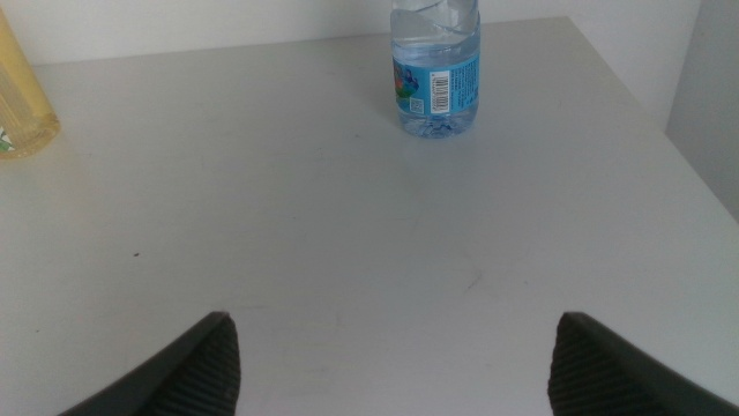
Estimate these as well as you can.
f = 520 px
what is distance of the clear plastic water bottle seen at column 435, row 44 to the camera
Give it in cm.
roughly 36.2 cm
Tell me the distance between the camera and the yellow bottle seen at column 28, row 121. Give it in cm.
roughly 45.6 cm
